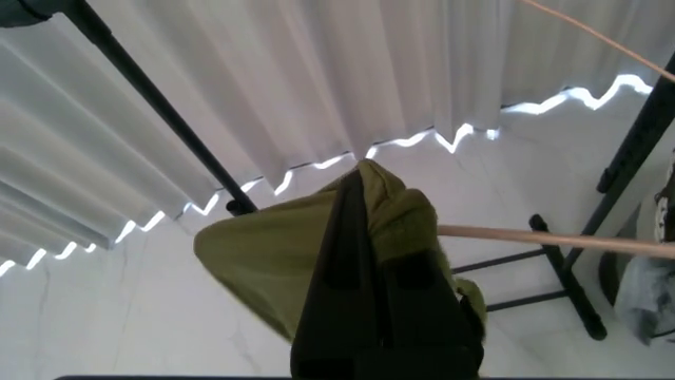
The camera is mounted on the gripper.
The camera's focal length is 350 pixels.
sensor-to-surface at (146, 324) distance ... 1.4 m
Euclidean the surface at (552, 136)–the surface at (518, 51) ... 0.4 m
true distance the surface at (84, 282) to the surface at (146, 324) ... 0.5 m
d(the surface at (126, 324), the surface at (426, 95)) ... 1.6 m
